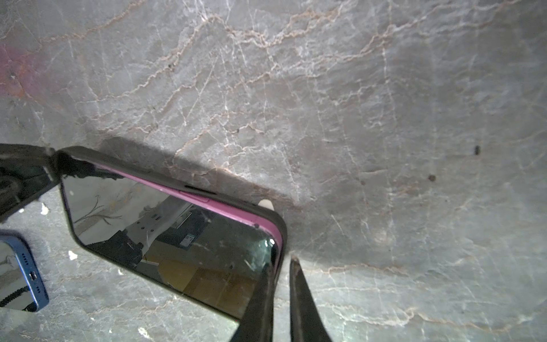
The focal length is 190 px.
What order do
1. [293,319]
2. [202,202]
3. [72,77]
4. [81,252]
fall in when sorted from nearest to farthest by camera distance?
[293,319]
[202,202]
[72,77]
[81,252]

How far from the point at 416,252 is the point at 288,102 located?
0.094 metres

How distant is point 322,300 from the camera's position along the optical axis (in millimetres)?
113

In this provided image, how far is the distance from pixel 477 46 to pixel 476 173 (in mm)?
48

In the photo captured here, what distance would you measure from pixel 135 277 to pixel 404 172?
0.637 ft

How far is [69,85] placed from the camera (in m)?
0.125

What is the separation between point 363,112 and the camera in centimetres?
8.9

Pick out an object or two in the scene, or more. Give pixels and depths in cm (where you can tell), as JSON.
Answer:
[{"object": "case", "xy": [148, 177], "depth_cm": 11.0}, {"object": "blue phone", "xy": [28, 264]}]

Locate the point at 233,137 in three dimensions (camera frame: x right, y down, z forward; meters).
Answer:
(-0.026, -0.014, 0.106)

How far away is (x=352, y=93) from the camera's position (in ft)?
0.290

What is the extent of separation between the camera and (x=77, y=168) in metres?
0.117

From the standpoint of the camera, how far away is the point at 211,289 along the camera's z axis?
0.116m

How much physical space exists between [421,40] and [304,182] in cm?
7.5

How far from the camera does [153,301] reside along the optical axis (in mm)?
148

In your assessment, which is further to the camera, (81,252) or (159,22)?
(81,252)

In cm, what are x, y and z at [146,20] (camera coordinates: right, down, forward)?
(-7.2, -7.2, 10.4)

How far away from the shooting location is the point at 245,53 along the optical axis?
0.314 feet

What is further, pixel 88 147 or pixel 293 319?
pixel 88 147
